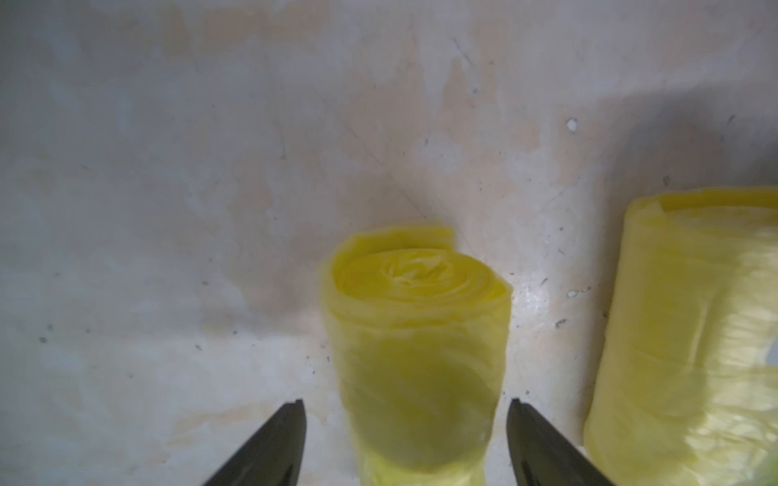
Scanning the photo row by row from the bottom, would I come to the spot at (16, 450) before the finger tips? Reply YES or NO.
YES
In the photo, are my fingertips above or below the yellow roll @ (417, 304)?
below
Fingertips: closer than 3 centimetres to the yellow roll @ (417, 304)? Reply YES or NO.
NO
